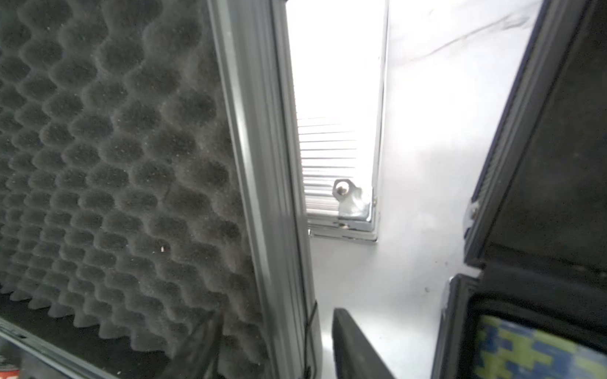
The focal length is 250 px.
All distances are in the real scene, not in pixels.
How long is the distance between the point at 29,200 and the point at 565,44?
0.25 m

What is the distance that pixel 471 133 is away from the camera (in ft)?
0.60

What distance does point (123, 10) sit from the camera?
80mm

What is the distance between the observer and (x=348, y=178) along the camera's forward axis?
133mm

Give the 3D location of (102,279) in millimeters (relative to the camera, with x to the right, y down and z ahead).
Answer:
(-117, 49, 132)

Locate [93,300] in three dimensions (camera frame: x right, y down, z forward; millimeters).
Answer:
(-132, 65, 142)

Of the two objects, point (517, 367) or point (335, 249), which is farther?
point (335, 249)

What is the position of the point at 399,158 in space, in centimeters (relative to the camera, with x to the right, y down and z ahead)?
(6.9, -2.1, 19.0)

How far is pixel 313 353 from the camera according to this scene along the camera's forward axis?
0.364 feet

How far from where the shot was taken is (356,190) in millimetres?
129

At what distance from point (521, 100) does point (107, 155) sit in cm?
16.9

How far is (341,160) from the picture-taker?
138 millimetres

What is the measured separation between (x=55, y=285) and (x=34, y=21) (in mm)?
152

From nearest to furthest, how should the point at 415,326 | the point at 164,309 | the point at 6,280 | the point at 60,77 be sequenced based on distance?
the point at 60,77, the point at 164,309, the point at 415,326, the point at 6,280

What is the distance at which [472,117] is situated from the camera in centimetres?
18.7

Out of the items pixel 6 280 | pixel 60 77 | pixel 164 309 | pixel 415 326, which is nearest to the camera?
pixel 60 77

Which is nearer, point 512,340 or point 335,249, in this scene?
point 512,340

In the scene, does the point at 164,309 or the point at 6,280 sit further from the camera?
the point at 6,280

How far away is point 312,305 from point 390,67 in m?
0.20

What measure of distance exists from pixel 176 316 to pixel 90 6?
138mm

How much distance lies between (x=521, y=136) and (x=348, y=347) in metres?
0.09

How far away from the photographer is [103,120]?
98mm

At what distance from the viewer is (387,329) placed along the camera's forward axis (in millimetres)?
154
